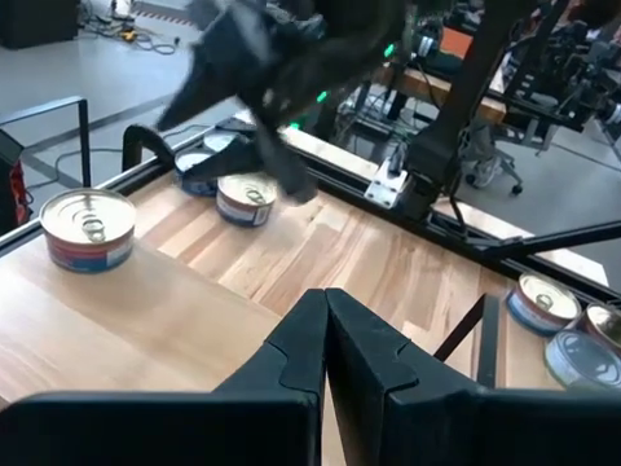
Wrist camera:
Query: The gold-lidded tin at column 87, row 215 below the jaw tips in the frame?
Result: no
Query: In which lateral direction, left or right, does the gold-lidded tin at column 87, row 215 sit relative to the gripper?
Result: left
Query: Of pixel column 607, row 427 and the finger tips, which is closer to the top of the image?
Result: the finger tips
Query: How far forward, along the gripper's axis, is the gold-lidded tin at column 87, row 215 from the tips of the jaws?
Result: 30.1 cm
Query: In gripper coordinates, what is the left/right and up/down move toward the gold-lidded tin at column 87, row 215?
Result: 21.3 cm to the left, then 6.7 cm down
